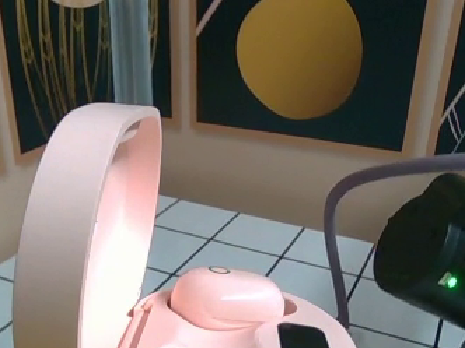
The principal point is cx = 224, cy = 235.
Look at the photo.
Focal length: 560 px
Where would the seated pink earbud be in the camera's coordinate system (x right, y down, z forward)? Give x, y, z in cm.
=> (-0.1, 1.1, 9.7)
